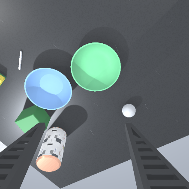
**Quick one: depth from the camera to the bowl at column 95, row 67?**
approximately 42 cm

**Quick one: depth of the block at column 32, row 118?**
approximately 42 cm

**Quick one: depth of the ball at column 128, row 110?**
approximately 45 cm

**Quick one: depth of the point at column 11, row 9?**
approximately 36 cm

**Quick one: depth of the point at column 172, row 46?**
approximately 40 cm

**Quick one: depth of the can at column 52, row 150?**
approximately 42 cm

